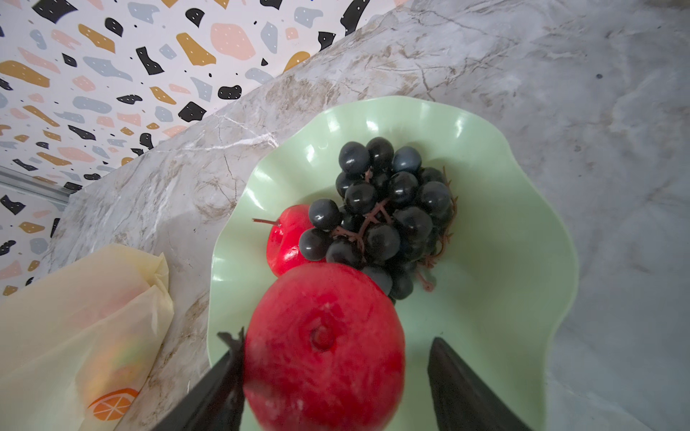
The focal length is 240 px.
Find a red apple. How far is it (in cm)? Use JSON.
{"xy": [318, 299], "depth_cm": 7.9}
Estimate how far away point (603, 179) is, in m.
0.15
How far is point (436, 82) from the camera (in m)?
0.24
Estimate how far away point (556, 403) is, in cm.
13.1
